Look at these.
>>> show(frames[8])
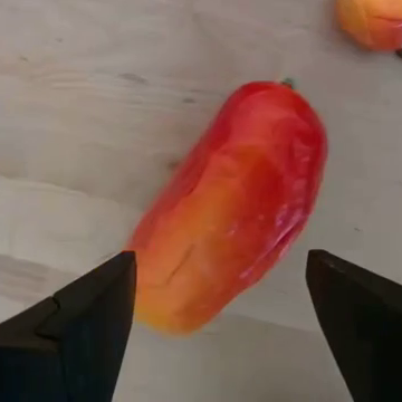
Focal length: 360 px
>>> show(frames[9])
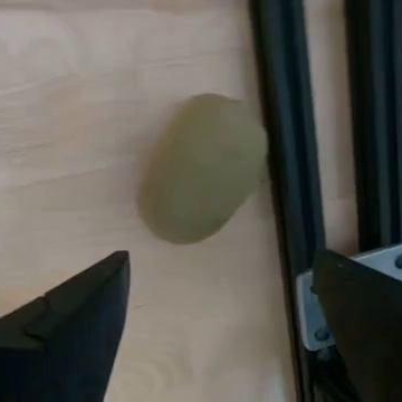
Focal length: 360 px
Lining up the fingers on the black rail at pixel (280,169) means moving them 4.3 centimetres to the right and 0.2 centimetres up.
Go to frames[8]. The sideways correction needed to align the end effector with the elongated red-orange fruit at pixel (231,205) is 0.7 centimetres to the right.
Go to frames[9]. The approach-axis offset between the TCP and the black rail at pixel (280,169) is 10.2 centimetres.
